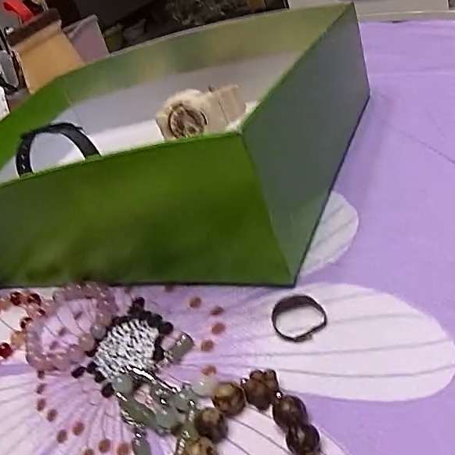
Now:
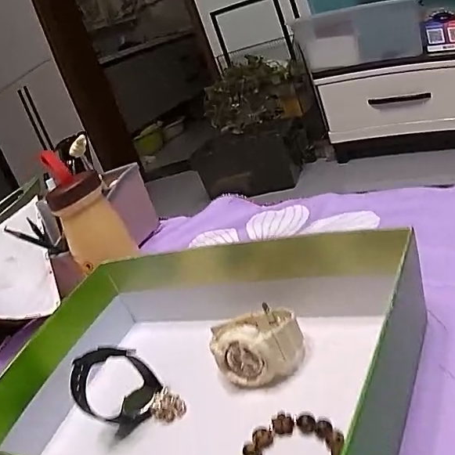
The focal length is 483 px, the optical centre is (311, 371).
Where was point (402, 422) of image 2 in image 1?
[340, 149]
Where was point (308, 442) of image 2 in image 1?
hidden
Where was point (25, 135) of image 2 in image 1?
out of view
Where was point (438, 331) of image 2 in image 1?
[381, 101]
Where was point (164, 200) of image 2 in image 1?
hidden
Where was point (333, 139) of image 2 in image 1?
hidden
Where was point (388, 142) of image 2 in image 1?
hidden
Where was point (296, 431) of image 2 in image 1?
hidden
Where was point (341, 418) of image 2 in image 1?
hidden
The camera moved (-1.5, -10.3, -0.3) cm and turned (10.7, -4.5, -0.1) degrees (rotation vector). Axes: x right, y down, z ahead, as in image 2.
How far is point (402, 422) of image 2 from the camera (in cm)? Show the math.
Match in image 1: (340, 149)
Lens distortion: too large to triangulate
Depth by eye ≈ 26.5 cm
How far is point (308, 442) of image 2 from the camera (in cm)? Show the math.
Match in image 1: hidden, so can't triangulate
Depth by eye ≈ 28.2 cm
